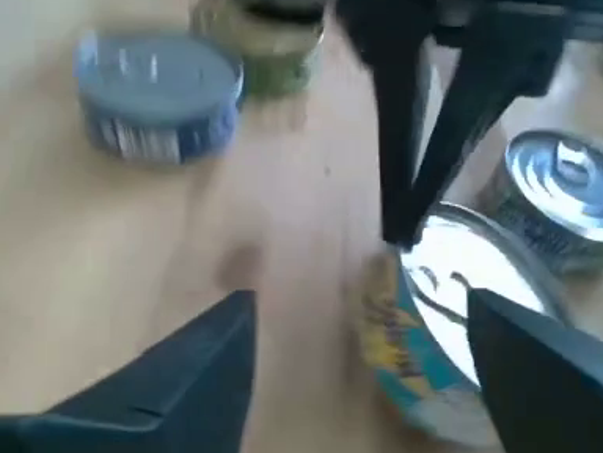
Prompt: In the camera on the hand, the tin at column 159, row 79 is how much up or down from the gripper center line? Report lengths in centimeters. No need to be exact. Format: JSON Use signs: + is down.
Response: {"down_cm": -3}

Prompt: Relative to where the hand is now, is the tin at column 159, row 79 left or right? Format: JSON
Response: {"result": "left"}

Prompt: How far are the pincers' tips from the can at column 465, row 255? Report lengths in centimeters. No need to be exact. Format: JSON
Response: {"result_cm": 9}

